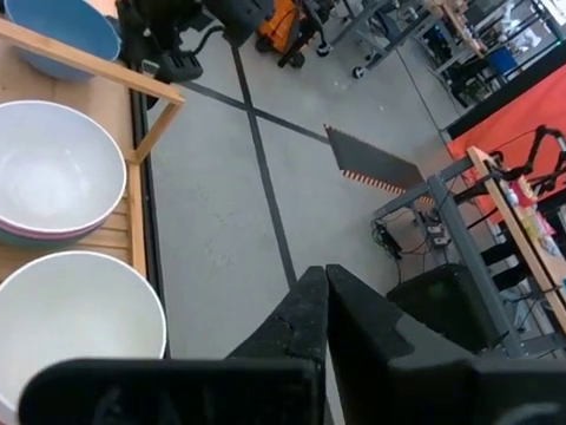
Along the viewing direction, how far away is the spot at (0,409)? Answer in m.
In this image, the depth of the spot at (0,409) is roughly 0.291m.

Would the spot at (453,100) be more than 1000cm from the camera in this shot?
no

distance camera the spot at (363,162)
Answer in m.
The spot at (363,162) appears at a camera distance of 3.110m.

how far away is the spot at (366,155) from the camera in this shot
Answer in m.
The spot at (366,155) sits 3.206m from the camera.

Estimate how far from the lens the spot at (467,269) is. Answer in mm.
The spot at (467,269) has a depth from the camera of 2214mm.

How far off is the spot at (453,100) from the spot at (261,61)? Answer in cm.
The estimated distance from the spot at (453,100) to the spot at (261,61) is 477.7cm.

